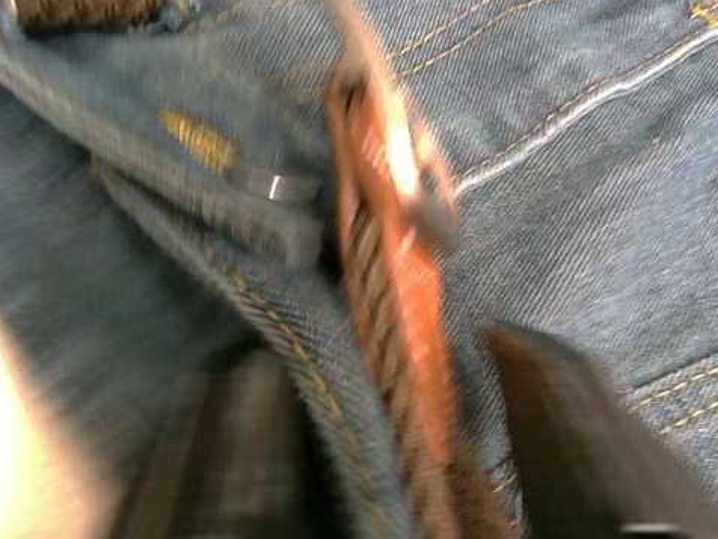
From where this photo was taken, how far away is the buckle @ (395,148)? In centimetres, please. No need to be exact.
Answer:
8 cm
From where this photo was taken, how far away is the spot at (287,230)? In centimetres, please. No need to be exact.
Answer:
9 cm
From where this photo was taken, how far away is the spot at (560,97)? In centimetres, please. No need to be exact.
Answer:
15 cm
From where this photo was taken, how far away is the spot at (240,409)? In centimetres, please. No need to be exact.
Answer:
7 cm
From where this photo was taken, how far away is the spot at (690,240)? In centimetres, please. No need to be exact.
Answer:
13 cm
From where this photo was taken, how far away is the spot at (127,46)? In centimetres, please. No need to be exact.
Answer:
13 cm
